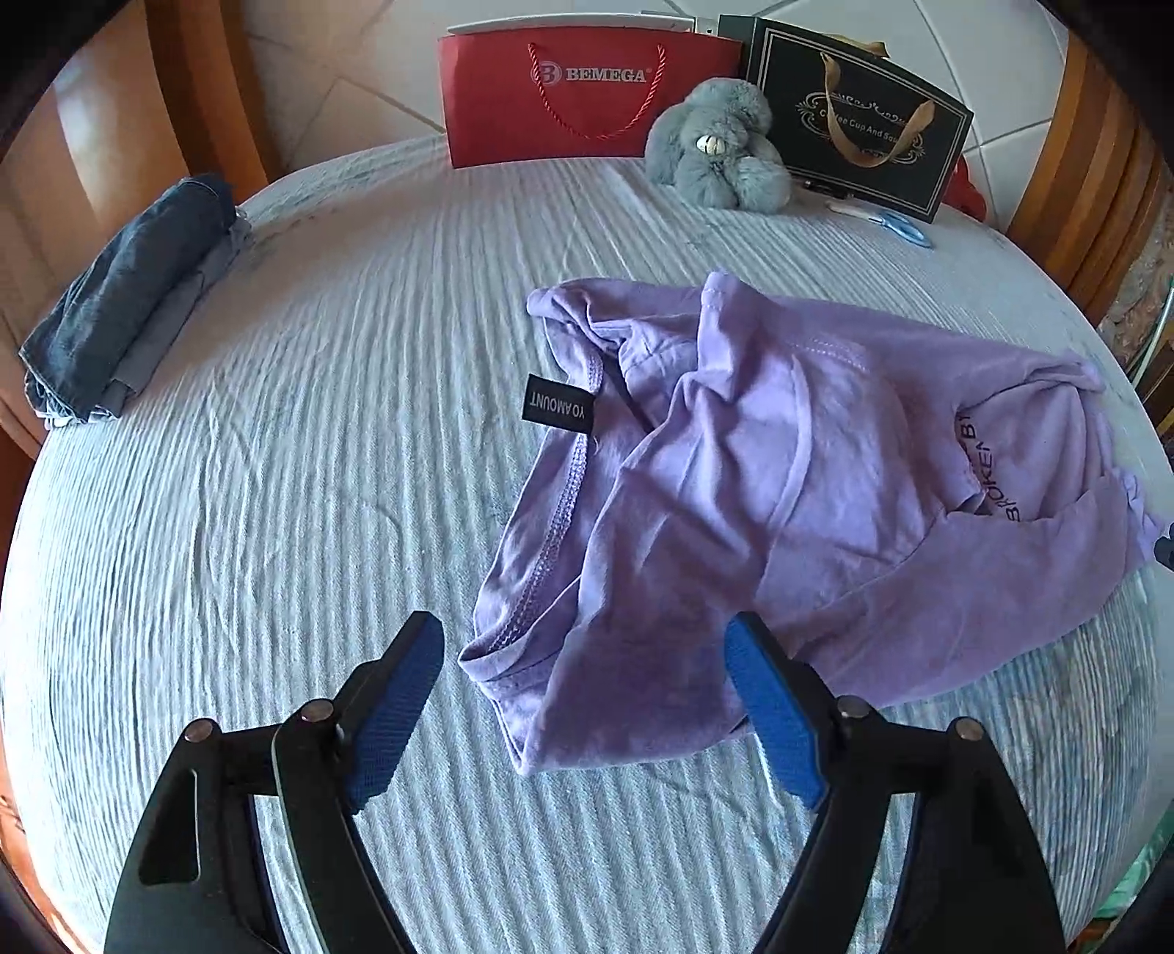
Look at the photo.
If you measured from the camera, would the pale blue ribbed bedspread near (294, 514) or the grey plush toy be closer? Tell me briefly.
the pale blue ribbed bedspread
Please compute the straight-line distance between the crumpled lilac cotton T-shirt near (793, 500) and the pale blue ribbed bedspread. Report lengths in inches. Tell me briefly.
About 7.8 inches apart.
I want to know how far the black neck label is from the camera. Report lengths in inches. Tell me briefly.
About 6.3 inches from the camera.
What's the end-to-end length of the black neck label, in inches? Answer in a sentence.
It's about 1.0 inches long.
